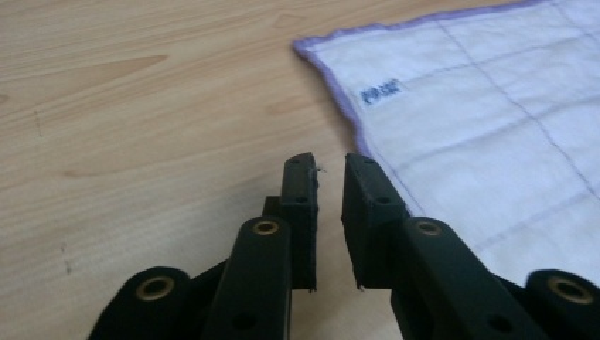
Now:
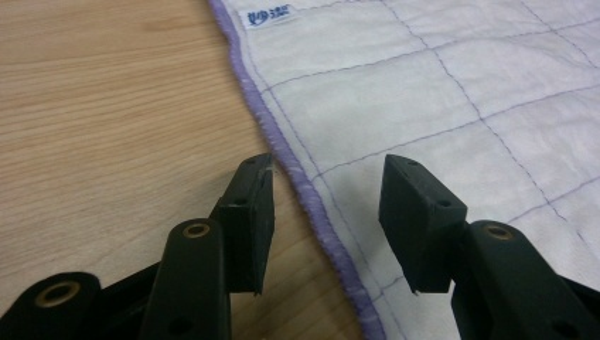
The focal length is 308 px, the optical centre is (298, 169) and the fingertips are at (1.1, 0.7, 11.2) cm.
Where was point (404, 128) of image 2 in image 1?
[523, 207]
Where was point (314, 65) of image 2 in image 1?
[430, 144]
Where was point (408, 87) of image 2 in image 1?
[519, 161]
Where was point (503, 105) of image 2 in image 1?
out of view
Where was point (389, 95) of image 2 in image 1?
[504, 172]
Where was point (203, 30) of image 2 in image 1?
[319, 109]
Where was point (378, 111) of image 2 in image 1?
[497, 190]
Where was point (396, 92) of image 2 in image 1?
[510, 168]
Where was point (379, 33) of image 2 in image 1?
[482, 103]
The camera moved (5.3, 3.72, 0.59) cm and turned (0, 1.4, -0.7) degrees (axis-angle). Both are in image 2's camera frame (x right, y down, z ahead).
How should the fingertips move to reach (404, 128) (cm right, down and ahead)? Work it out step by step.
Same point in image 1: (523, 207)
Lens distortion: small
Without the rotation = (523, 207) rotated by (0, -1.4, 0.7) degrees = (511, 209)
Parallax in x = 511 − 404 = 107 px
Pixels from centre = 511 − 298 = 213 px
Depth = (focal length × move right − pixels from centre × move ahead) ÷ parallax = (308 × 5.3 − 213 × 0.59) ÷ 107 = (1632.4 − 125.67) ÷ 107 = 1506.73 ÷ 107 = 14.1 cm
Right of the camera = (x − centre x) × depth ÷ focal length = (404 − 298) × 14.1 ÷ 308 = 4.9 cm
Down from the camera = (y − centre y) × depth ÷ focal length = (128 − 169) × 14.1 ÷ 308 = -1.9 cm
From the fingertips = (right, down, depth) − fingertips = (4.9, -1.9, 14.1) − (1.1, 0.7, 11.2) = (3.8, -2.6, 2.9) cm
Would closing now pinch that exact spot? no
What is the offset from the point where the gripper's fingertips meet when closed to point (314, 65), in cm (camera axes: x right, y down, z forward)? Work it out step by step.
Same point in image 1: (430, 144)
Lens distortion: small
Without the rotation = (430, 144) rotated by (0, -1.4, 0.7) degrees = (421, 146)
Parallax in x = 421 − 314 = 107 px
Pixels from centre = 421 − 298 = 123 px
Depth = (focal length × move right − pixels from centre × move ahead) ÷ parallax = (308 × 5.3 − 123 × 0.59) ÷ 107 = (1632.4 − 72.57) ÷ 107 = 1559.83 ÷ 107 = 14.6 cm
Right of the camera = (x − centre x) × depth ÷ focal length = (314 − 298) × 14.6 ÷ 308 = 0.8 cm
Down from the camera = (y − centre y) × depth ÷ focal length = (65 − 169) × 14.6 ÷ 308 = -4.9 cm
From the fingertips = (right, down, depth) − fingertips = (0.8, -4.9, 14.6) − (1.1, 0.7, 11.2) = (-0.3, -5.6, 3.4) cm
Would closing now pinch that exact spot? no
